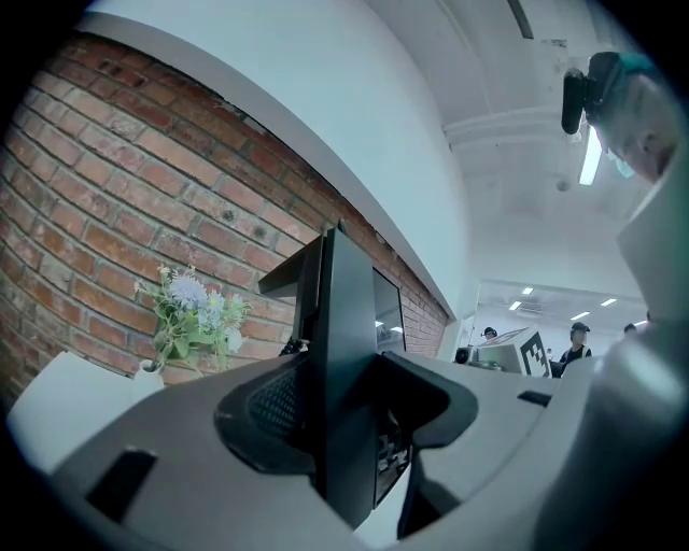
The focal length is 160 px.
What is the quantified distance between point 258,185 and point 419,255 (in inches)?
26.80

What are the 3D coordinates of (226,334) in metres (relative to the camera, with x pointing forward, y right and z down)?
(0.258, -0.226, 0.113)

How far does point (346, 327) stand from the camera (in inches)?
3.31

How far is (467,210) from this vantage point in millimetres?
1782

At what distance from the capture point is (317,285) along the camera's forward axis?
0.086 metres

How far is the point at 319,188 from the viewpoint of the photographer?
47.8 cm

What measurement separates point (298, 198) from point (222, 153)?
234 millimetres

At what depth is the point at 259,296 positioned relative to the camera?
392 mm

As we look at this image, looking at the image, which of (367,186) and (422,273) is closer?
(367,186)

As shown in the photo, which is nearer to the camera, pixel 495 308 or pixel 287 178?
pixel 287 178

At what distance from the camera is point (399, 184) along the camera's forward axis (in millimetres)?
547

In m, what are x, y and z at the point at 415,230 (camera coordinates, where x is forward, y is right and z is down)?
(0.662, 0.299, -0.192)

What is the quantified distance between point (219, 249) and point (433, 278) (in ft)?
3.294

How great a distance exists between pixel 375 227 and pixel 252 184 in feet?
1.453

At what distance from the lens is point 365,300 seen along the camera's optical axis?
100 millimetres

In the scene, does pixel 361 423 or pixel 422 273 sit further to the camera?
pixel 422 273

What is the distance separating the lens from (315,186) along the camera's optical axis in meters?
0.468
